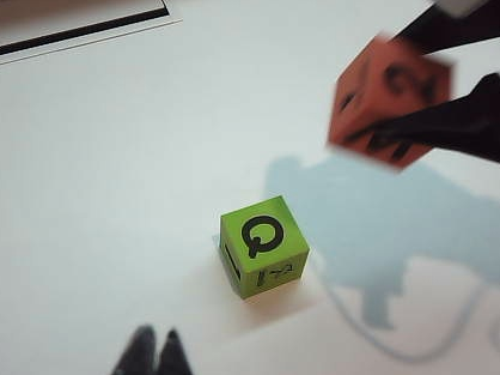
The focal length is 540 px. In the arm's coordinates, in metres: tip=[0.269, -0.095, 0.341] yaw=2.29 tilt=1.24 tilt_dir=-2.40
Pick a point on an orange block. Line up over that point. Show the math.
Orange block: pixel (389, 80)
Where the gripper would land: below the image
Error right in the image ~ 0.100 m
Error up in the image ~ 0.189 m
Image right, in the arm's axes = (cos(yaw), sin(yaw)) = (cos(2.29), sin(2.29)) = (-0.659, 0.752)
Image up, in the arm's axes = (-sin(yaw), cos(yaw)) = (-0.752, -0.659)
Move = error right * image right + error up * image up = 0.100 * (-0.659, 0.752) + 0.189 * (-0.752, -0.659) = (-0.208, -0.049) m
New position = tip + move = (0.269, -0.095) + (-0.208, -0.049) = (0.061, -0.144) m
Length of the move = sqrt((-0.208)**2 + (-0.049)**2) = 0.214 m
Already lined up (within 0.02 m)? 0.214 >= 0.02, so no
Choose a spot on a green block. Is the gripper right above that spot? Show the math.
Green block: pixel (264, 248)
Where the gripper would land: below the image
Error right in the image ~ 0.036 m
Error up in the image ~ 0.172 m
Image right, in the arm's axes = (cos(yaw), sin(yaw)) = (cos(2.29), sin(2.29)) = (-0.659, 0.752)
Image up, in the arm's axes = (-sin(yaw), cos(yaw)) = (-0.752, -0.659)
Move = error right * image right + error up * image up = 0.036 * (-0.659, 0.752) + 0.172 * (-0.752, -0.659) = (-0.153, -0.086) m
New position = tip + move = (0.269, -0.095) + (-0.153, -0.086) = (0.116, -0.181) m
Length of the move = sqrt((-0.153)**2 + (-0.086)**2) = 0.176 m
Lined up (within 0.02 m)? 0.176 >= 0.02, so no
